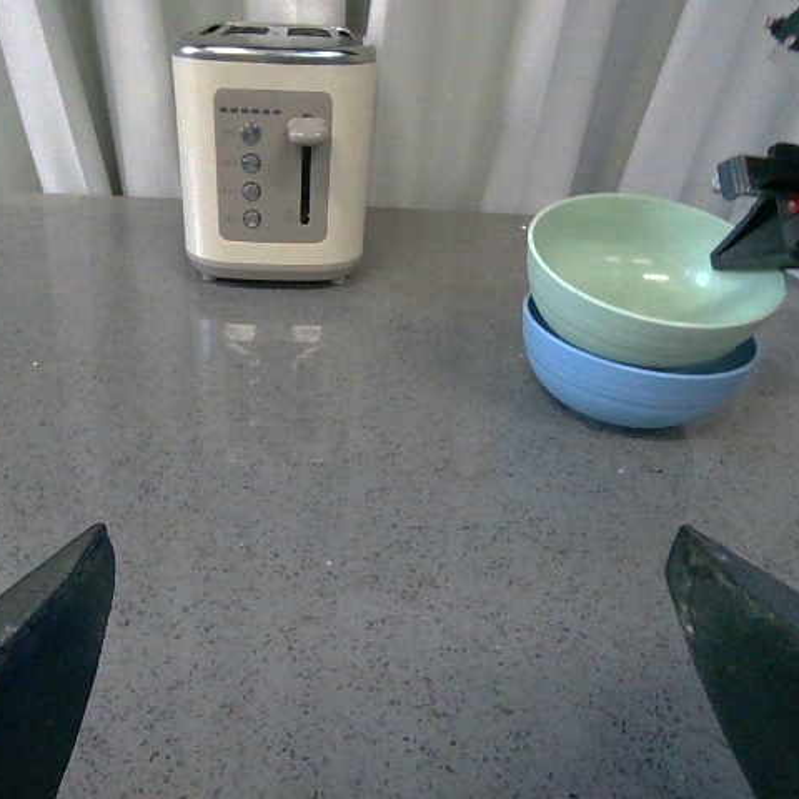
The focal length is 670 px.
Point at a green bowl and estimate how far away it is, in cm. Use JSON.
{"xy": [628, 287], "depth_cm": 45.0}
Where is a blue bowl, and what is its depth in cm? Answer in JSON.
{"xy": [610, 392], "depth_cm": 37.5}
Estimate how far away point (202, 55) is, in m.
0.473
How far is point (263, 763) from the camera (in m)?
0.226
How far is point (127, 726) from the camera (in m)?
0.237
